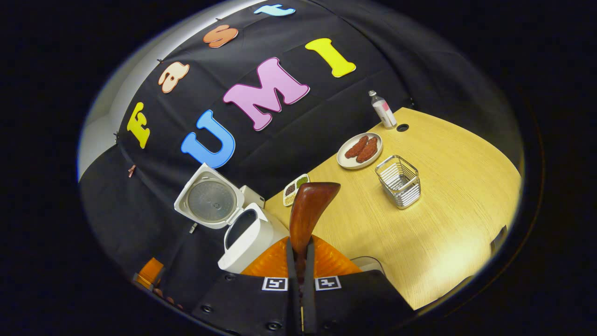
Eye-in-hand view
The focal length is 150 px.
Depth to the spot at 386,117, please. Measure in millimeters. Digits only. 479
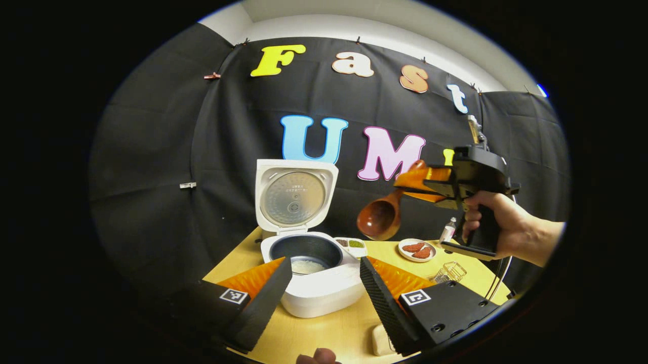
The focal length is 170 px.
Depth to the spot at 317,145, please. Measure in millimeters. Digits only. 740
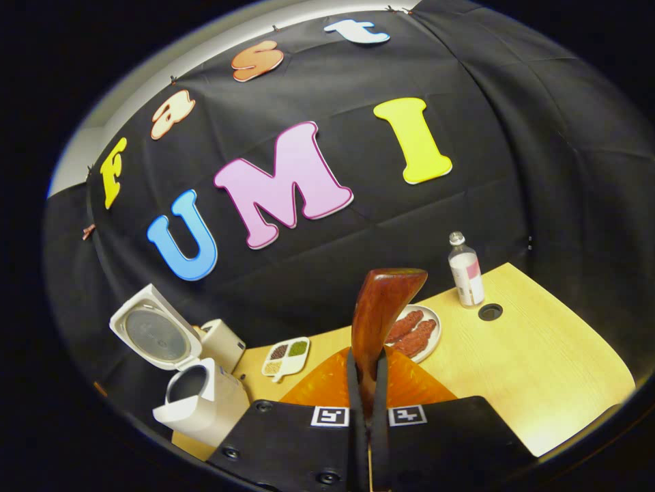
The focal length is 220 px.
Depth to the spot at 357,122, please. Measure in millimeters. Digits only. 513
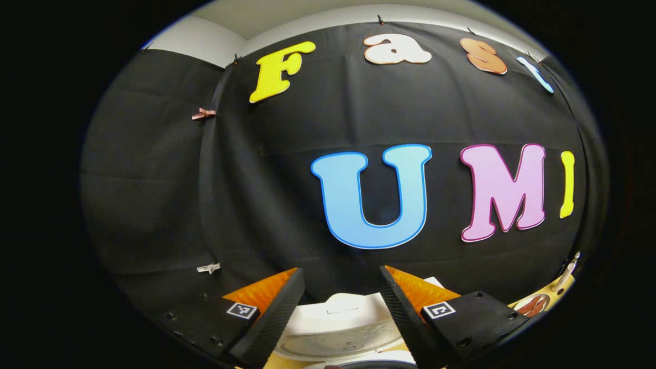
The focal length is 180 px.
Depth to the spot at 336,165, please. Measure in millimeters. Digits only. 465
